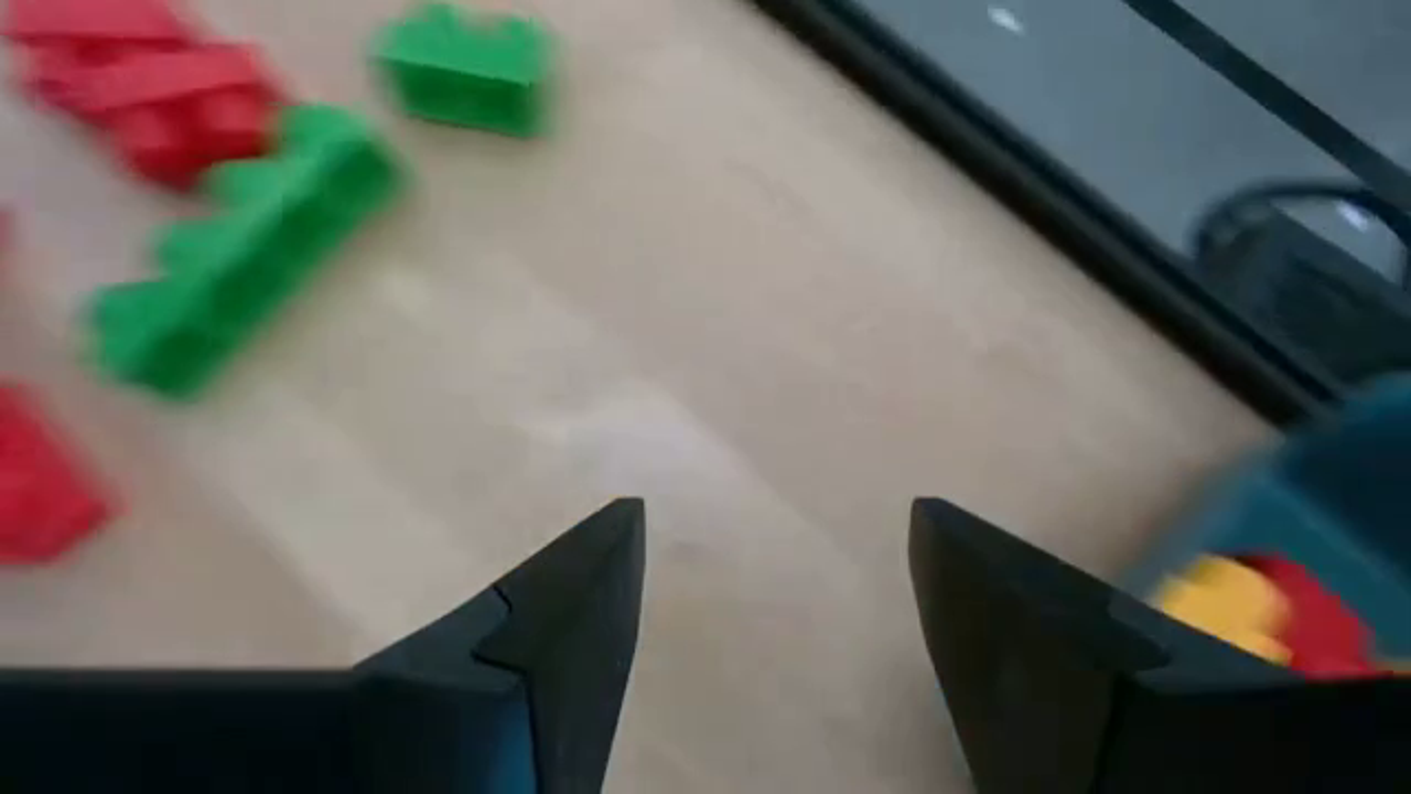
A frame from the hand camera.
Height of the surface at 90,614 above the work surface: 0.0 centimeters
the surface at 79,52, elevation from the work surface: 2.5 centimeters
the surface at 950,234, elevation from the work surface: 0.0 centimeters
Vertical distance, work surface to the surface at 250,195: 3.1 centimeters
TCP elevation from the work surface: 16.3 centimeters
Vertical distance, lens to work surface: 27.3 centimeters
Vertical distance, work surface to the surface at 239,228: 3.1 centimeters
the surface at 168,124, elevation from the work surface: 2.4 centimeters
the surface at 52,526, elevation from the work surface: 1.6 centimeters
